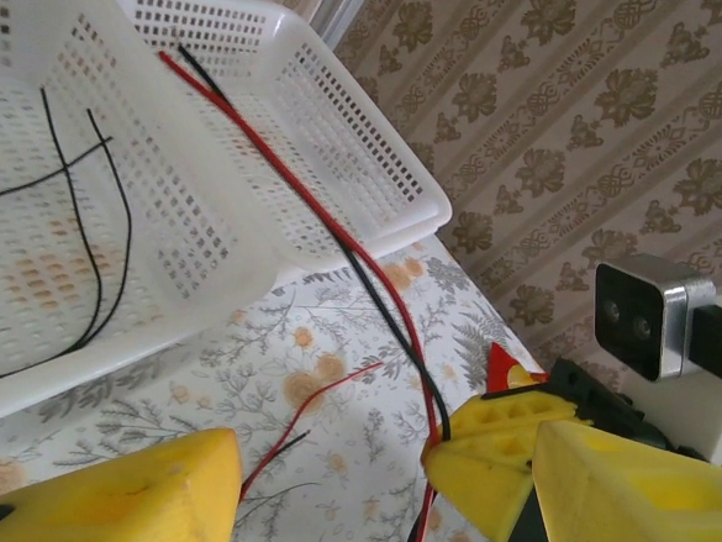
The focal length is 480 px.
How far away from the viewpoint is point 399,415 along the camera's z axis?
0.474 m

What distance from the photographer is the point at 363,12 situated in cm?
73.4

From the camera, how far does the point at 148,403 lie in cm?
35.2

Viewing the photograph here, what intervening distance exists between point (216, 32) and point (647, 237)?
57.5cm

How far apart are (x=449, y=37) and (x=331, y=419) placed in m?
0.536

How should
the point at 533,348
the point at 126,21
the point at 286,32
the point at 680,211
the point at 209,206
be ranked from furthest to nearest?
the point at 533,348 → the point at 286,32 → the point at 680,211 → the point at 126,21 → the point at 209,206

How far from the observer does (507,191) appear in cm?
67.9

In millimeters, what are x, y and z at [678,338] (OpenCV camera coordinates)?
(116, 25, 170)

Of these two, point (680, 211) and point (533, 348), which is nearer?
point (680, 211)

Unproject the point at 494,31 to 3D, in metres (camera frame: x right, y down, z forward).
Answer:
(0.176, -0.317, 0.627)

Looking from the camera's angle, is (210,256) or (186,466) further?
(210,256)

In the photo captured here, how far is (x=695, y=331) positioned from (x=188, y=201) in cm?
34.5

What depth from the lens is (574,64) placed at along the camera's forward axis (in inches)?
22.88

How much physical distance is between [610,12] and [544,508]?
2.052 ft

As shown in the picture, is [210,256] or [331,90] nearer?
[210,256]

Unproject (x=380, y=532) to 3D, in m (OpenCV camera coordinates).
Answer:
(0.016, 0.216, 0.393)

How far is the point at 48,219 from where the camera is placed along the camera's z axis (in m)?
0.383

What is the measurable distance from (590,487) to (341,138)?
57.2 centimetres

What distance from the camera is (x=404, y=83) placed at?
0.727 m

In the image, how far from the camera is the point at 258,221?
0.368 meters

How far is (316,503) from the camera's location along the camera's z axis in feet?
1.239

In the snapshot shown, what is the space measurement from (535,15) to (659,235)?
1.035ft

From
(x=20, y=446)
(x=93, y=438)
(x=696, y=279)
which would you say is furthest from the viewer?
(x=93, y=438)
